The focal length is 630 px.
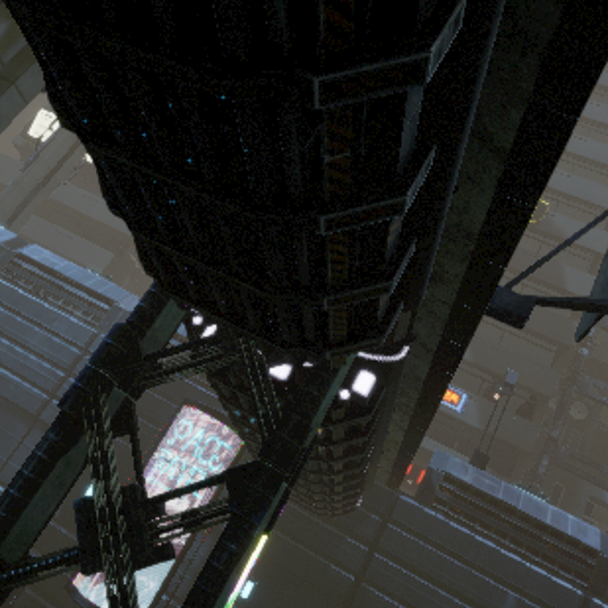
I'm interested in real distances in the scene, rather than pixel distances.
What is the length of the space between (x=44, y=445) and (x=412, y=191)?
225 inches

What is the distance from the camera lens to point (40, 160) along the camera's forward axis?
30.4 metres

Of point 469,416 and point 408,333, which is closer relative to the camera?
point 408,333

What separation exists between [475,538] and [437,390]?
10199 millimetres

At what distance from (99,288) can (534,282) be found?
22.6 meters

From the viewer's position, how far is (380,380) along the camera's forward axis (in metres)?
10.3

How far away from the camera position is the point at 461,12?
3.54 meters

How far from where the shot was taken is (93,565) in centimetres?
719

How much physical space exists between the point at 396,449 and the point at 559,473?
19.8 m

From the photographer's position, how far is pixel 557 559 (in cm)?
1976

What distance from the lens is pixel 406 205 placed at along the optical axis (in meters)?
4.60

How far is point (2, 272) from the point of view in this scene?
25128 millimetres

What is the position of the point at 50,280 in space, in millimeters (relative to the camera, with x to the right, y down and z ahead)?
(-10107, -992, 24844)

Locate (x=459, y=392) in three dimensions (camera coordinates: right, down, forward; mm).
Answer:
(7630, 4268, 31410)

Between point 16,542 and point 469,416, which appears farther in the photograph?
point 469,416

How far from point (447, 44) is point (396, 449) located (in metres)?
14.1

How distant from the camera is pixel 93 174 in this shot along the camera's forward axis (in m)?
41.4

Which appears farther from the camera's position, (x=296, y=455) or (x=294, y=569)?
(x=294, y=569)

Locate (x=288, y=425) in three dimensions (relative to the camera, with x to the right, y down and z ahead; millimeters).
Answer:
(-192, 1444, 7651)

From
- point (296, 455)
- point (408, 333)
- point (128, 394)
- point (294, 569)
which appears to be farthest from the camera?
point (294, 569)

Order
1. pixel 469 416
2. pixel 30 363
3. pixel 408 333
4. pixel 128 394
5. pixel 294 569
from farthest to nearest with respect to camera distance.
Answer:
pixel 469 416 > pixel 30 363 > pixel 294 569 > pixel 408 333 > pixel 128 394

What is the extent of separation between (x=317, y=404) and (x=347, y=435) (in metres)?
3.22

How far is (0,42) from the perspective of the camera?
12.6 m
